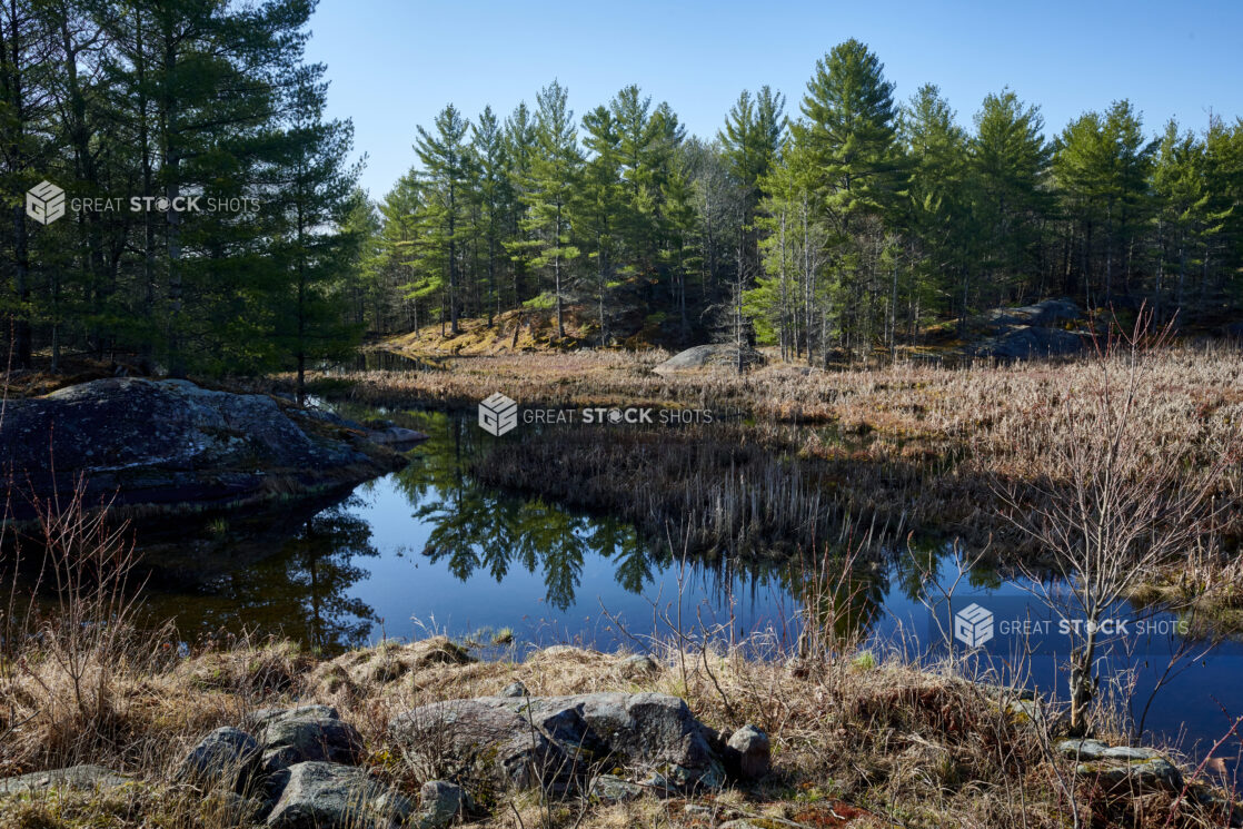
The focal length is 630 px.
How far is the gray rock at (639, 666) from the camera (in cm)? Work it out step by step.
Edges: (618, 667), (658, 665)
Physical size ≈ 29.7 cm
Size in pixels = √((658 − 618)² + (667 − 665)²) = 40 px
Distance from the camera = focal length × physical size ÷ size in pixels = 630 × 29.7 ÷ 40 = 467.8 cm
